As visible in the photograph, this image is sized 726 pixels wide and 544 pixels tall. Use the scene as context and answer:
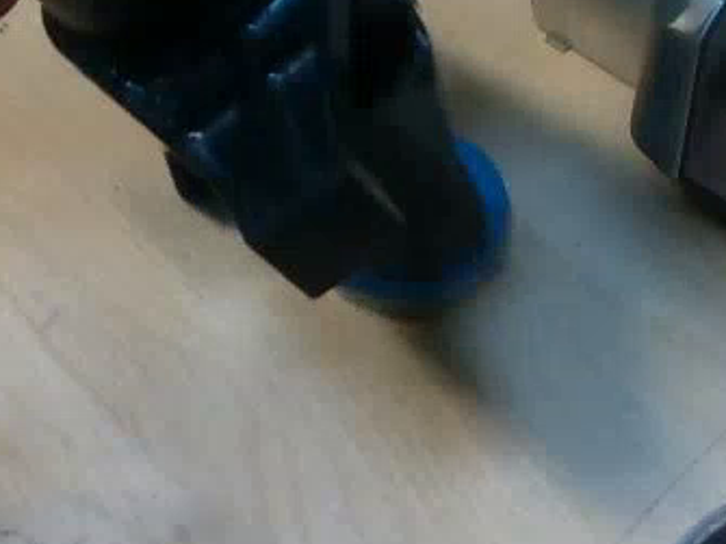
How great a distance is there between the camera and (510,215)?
33.2cm

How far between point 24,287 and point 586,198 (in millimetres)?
149

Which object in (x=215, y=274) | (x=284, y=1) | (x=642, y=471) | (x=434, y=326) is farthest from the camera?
(x=215, y=274)

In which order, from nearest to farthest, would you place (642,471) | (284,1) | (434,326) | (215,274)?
(284,1)
(642,471)
(434,326)
(215,274)

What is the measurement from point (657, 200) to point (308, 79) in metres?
0.14

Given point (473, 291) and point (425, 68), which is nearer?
point (425, 68)

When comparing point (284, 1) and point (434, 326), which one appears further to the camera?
point (434, 326)

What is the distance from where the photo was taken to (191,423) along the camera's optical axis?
0.32 meters

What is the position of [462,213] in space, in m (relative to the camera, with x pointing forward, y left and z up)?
(0.291, -0.022, 0.013)

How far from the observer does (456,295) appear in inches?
12.53

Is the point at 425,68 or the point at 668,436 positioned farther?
the point at 668,436

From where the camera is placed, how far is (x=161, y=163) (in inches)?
14.67

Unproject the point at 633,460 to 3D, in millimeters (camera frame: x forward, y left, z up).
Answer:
(282, -58, -41)

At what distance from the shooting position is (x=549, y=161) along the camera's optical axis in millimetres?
340

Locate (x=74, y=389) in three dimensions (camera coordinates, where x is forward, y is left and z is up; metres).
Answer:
(0.331, 0.071, -0.029)

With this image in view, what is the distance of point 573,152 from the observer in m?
0.34

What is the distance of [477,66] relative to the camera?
368mm

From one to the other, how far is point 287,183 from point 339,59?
0.03m

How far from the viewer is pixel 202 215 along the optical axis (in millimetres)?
357

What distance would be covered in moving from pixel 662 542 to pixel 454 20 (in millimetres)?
174

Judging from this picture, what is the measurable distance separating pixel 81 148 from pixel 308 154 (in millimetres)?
189

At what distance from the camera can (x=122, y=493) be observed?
308 mm
